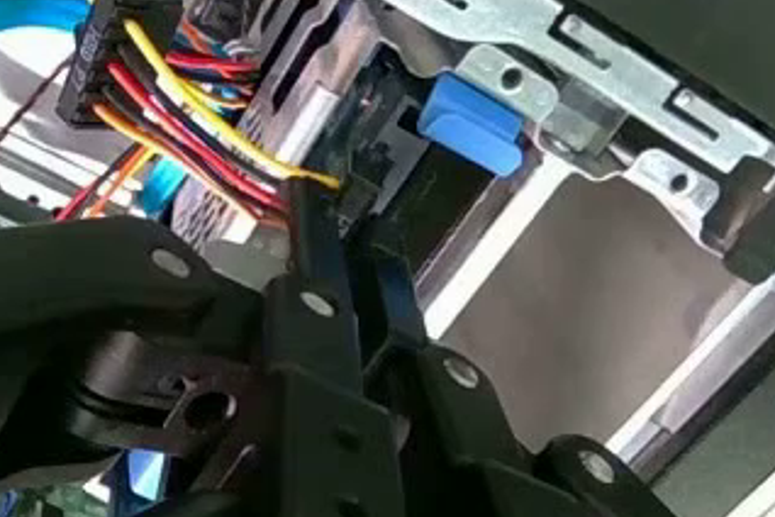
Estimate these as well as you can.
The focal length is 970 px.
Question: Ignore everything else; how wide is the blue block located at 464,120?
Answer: 1.0 centimeters

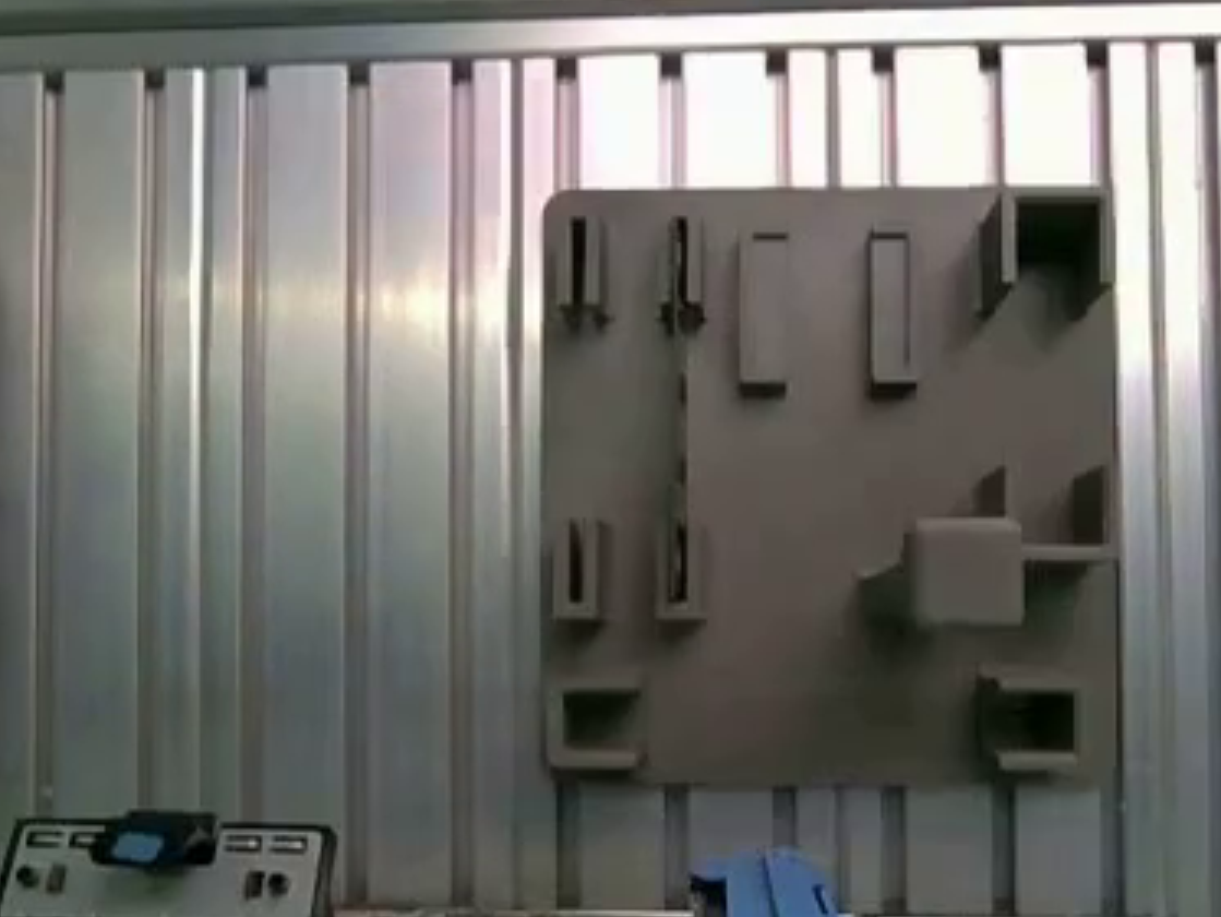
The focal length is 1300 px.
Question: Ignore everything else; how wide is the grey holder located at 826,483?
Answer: 19.9 centimeters

